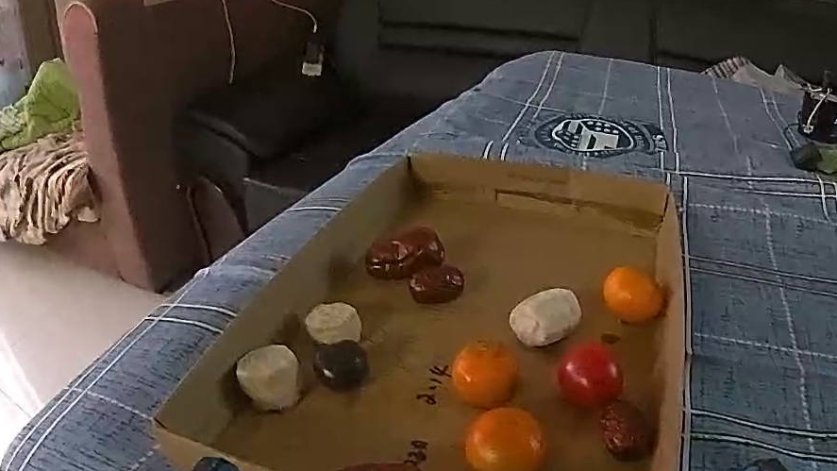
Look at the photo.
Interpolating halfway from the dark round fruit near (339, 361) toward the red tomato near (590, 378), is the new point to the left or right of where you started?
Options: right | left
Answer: right
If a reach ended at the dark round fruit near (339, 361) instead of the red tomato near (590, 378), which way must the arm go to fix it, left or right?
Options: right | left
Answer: right
